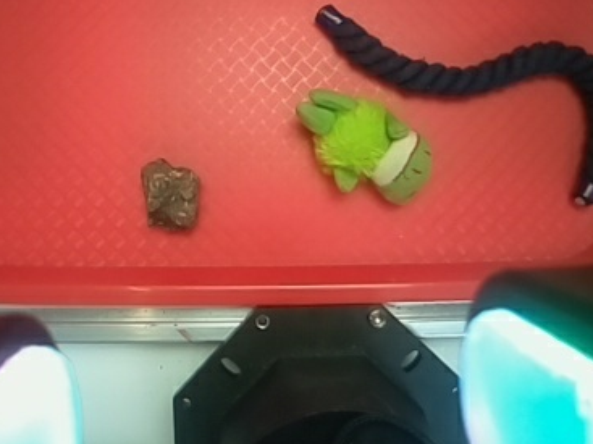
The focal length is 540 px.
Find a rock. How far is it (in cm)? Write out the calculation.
Location: (170, 191)
Edges: (170, 163), (170, 230)
Apparent span = 230 - 163 = 67 px
True span ~ 3.5 cm
Depth = focal length * true span / apparent span = 540 * 3.5 / 67 = 28.2 cm
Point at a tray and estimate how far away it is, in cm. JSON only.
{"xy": [75, 8], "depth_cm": 29.6}
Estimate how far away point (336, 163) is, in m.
0.26
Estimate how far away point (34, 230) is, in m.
0.28
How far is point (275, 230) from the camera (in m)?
0.29
